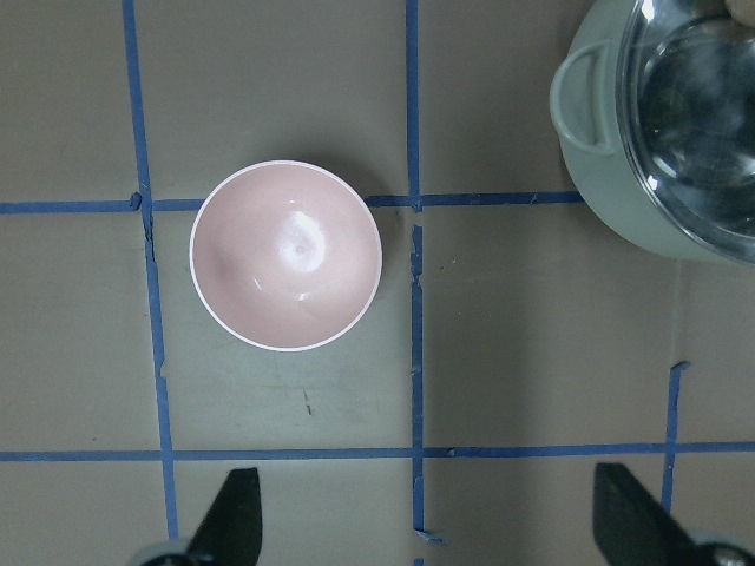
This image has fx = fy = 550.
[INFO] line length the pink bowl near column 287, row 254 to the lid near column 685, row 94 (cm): 34.7
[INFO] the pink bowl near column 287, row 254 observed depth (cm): 48.3
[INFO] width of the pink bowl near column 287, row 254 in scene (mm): 148
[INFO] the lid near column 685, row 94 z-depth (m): 0.424
